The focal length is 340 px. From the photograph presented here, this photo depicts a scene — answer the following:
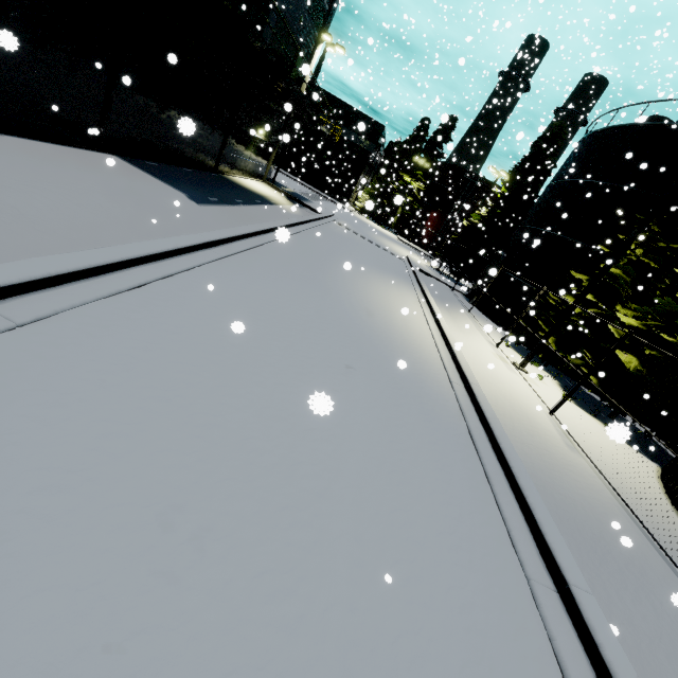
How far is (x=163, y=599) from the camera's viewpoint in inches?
91.7

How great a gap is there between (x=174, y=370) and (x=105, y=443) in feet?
4.35

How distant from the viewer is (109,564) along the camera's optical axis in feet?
7.72

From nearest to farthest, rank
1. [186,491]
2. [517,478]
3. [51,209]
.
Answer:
[186,491]
[517,478]
[51,209]

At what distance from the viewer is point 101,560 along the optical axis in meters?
2.34

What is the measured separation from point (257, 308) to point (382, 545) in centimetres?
483

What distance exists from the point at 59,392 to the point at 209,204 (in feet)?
35.0

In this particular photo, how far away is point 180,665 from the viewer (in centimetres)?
210

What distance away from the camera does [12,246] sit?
16.7 feet

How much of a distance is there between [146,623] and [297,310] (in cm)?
616

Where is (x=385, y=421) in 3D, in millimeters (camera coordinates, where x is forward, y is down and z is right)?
(5656, 1370, 769)

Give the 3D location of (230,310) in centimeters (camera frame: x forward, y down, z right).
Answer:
(627, -52, -201)

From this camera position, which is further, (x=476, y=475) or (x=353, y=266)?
(x=353, y=266)

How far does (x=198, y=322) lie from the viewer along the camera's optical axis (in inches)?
213

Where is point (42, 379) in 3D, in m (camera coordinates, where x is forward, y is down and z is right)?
(3.26, 0.39, -2.85)

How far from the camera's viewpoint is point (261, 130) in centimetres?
2083

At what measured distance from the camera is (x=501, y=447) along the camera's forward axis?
633cm

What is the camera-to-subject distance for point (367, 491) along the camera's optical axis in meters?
4.11

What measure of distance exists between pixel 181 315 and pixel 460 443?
17.5 feet

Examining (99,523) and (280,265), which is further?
(280,265)

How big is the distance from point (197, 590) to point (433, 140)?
182 feet

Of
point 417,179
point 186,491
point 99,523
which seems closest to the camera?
point 99,523

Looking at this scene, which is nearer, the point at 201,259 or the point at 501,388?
the point at 201,259
